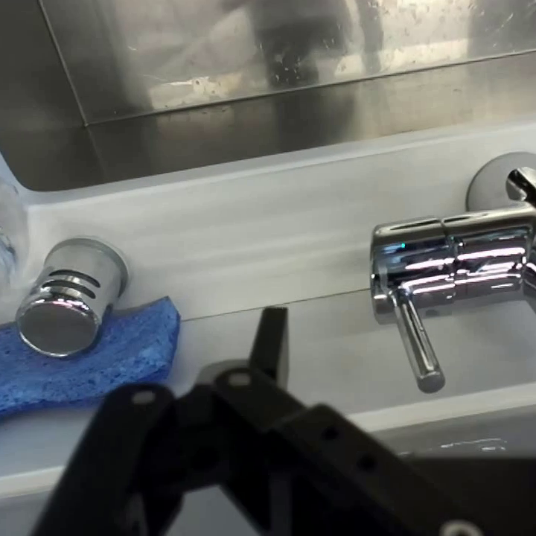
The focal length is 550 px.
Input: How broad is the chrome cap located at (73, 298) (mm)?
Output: 38 mm or so.
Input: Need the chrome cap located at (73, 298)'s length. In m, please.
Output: I'd put the chrome cap located at (73, 298) at 0.067 m.
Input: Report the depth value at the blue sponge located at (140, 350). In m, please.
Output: Around 0.279 m.
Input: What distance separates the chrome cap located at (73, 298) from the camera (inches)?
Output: It's 10.6 in away.
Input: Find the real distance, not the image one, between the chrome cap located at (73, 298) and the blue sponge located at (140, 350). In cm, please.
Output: Estimated: 4.1 cm.
